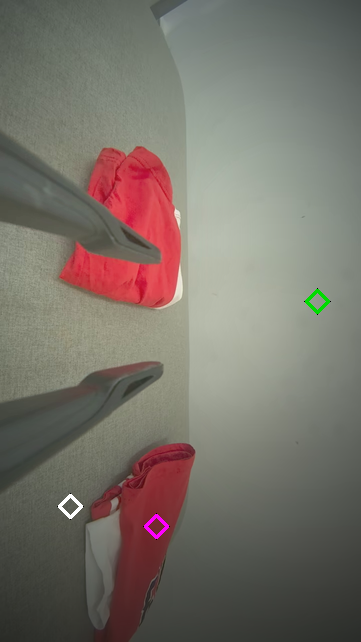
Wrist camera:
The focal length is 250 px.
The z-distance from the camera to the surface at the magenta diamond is 29.1 centimeters.
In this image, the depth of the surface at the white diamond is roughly 22.8 centimeters.
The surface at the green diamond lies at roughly 59.7 centimeters from the camera.
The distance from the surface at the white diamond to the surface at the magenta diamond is 12.1 centimeters.
